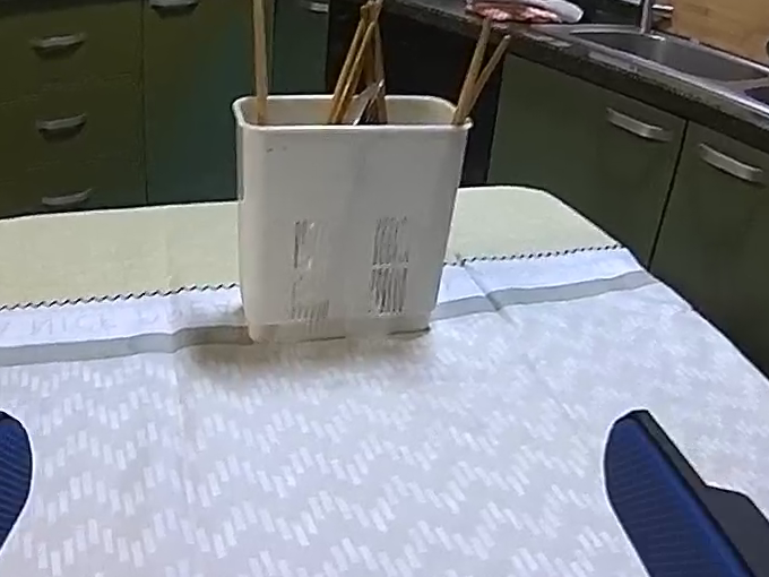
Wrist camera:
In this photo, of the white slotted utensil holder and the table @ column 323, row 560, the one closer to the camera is the table.
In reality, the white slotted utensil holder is 139 mm wide.
